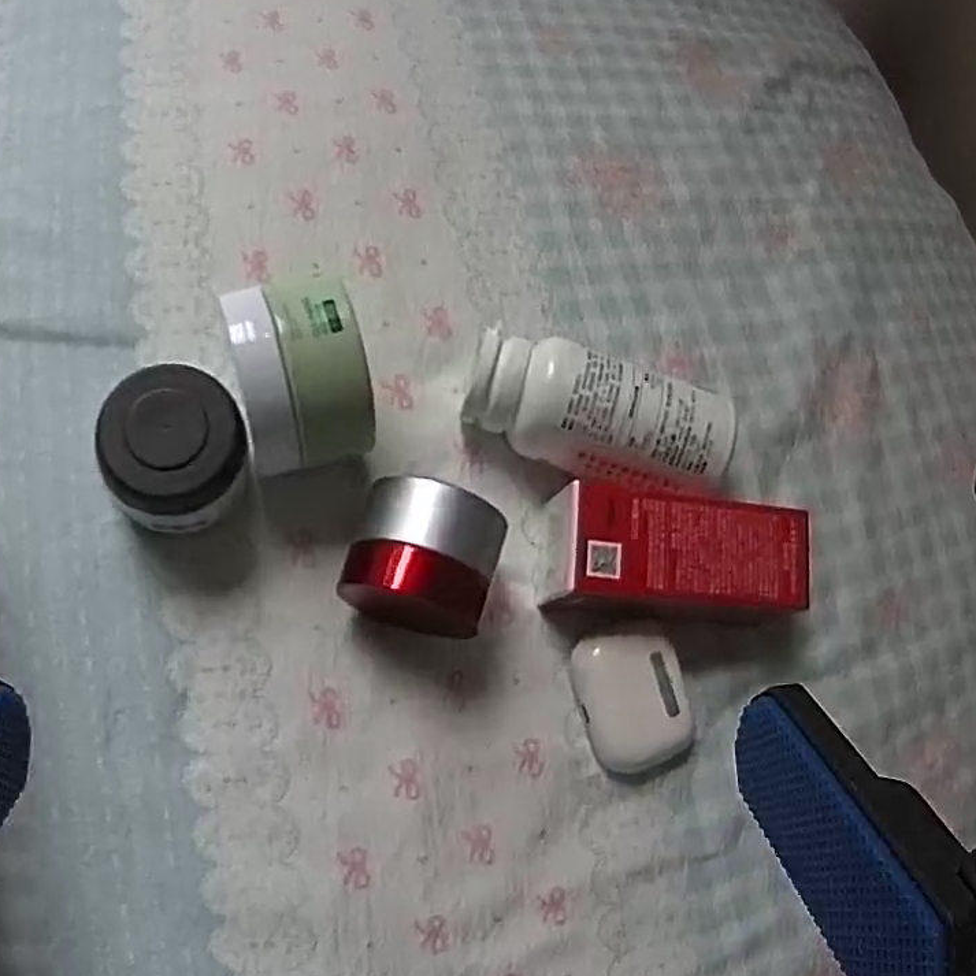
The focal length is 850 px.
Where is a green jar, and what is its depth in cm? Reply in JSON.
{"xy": [305, 371], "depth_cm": 27.4}
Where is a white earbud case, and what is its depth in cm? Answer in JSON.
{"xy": [634, 707], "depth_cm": 29.6}
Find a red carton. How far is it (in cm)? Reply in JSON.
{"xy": [682, 559], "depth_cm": 29.4}
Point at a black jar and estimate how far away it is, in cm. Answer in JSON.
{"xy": [169, 449], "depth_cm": 27.5}
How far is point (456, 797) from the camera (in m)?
0.290
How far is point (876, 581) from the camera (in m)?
0.341
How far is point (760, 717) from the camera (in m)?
0.104
